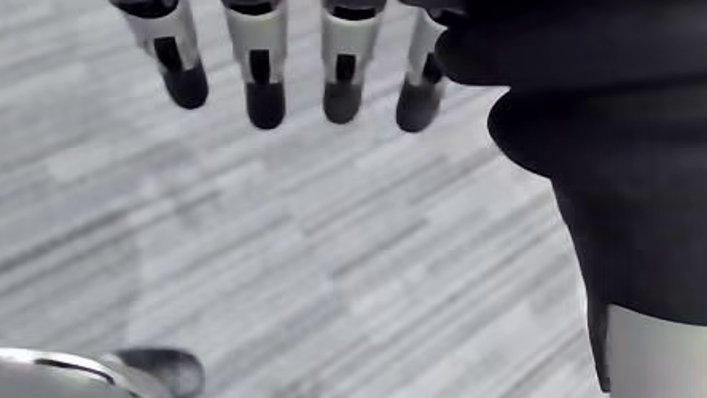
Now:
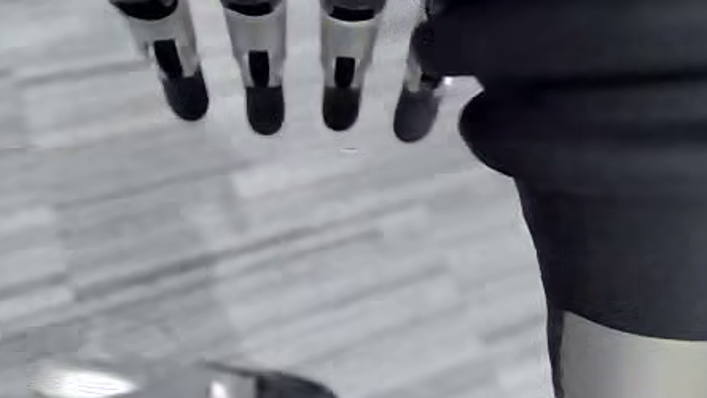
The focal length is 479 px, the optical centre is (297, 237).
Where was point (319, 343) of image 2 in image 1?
[171, 310]
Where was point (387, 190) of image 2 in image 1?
[220, 146]
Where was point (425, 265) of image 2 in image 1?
[269, 213]
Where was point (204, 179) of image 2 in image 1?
[16, 168]
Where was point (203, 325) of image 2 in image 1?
[41, 320]
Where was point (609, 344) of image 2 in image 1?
moved
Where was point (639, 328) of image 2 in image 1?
on the gripper
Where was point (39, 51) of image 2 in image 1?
out of view
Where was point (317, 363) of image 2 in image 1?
[172, 331]
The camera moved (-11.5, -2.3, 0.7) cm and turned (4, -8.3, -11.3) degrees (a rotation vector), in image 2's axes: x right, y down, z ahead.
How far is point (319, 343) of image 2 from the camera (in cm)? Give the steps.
Match in image 1: (171, 310)
Lens distortion: small
Without the rotation = (171, 310) rotated by (-4, 8.3, 11.3) degrees = (227, 323)
Parallax in x = 227 - 319 = -92 px
Pixels from centre = 227 - 297 = -70 px
Depth = (focal length · move right - pixels from centre · move ahead) / parallax = (479 · (-11.5) - (-70) · 0.7) / (-92) = (-5508.5 - (-49)) / (-92) = -5459.5 / (-92) = 59.3 cm
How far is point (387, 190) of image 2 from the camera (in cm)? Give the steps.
Match in image 1: (220, 146)
Lens distortion: small
Without the rotation = (220, 146) rotated by (-4, 8.3, 11.3) degrees = (306, 175)
Parallax in x = 306 - 387 = -81 px
Pixels from centre = 306 - 297 = 9 px
Depth = (focal length · move right - pixels from centre · move ahead) / parallax = (479 · (-11.5) - 9 · 0.7) / (-81) = (-5508.5 - 6.3) / (-81) = -5514.8 / (-81) = 68.1 cm
